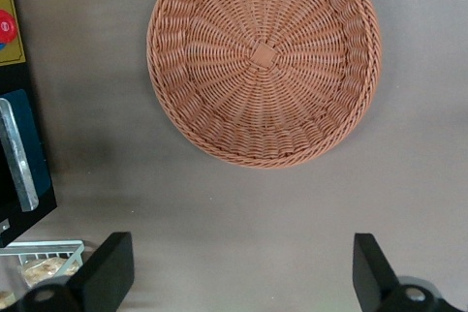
tool tip to the basket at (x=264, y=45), distance please
Answer:
37.4 centimeters
